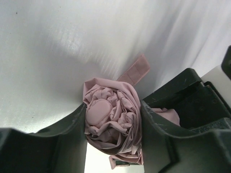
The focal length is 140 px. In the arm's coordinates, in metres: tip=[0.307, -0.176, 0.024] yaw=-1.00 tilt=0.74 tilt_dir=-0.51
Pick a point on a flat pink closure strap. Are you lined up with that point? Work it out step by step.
Flat pink closure strap: at (135, 70)
Going straight down, the gripper lands at: (104, 94)
Gap right in the picture ~ 0.048 m
Gap up in the picture ~ 0.016 m
Picture right, in the arm's axes = (cos(yaw), sin(yaw)) = (cos(-1.00), sin(-1.00)) = (0.540, -0.841)
Picture up, in the arm's axes = (-sin(yaw), cos(yaw)) = (0.841, 0.540)
Move = gap right * picture right + gap up * picture up = 0.048 * (0.540, -0.841) + 0.016 * (0.841, 0.540) = (0.039, -0.032) m
Goal = tip + move = (0.307, -0.176) + (0.039, -0.032) = (0.346, -0.208) m
Length of the move = sqrt(0.039**2 + (-0.032)**2) = 0.050 m
Lined up (within 0.02 m)? 0.050 >= 0.02, so no
